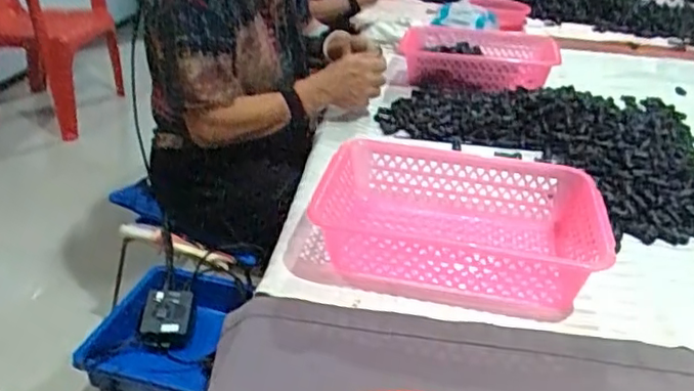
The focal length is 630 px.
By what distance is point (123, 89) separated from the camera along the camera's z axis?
2436mm

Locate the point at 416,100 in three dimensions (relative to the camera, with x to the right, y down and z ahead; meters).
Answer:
(0.125, -0.171, 1.130)

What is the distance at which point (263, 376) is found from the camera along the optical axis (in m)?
0.589

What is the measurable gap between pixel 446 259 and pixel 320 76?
1.682ft

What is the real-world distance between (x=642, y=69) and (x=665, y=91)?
131mm

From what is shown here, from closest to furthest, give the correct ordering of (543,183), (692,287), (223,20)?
(692,287), (543,183), (223,20)

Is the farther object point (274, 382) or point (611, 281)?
point (611, 281)

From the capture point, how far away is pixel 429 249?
632 mm

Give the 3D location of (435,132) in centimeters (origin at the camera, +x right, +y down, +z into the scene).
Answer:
(14.8, -10.5, 104.5)

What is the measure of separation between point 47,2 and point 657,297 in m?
1.905

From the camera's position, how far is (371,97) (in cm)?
108.2

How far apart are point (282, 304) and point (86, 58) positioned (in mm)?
1956

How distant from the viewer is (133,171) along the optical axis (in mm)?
2313

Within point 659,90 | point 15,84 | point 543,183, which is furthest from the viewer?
point 15,84

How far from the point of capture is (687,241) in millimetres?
781

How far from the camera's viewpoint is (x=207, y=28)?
95.1 centimetres

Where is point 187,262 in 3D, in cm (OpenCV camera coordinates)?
(-28.3, 11.9, 111.5)

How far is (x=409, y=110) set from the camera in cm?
111.1

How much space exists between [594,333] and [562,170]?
0.221 m

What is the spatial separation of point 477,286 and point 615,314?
0.146 metres

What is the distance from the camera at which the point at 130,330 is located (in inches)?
38.97

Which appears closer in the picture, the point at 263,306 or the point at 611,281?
the point at 263,306
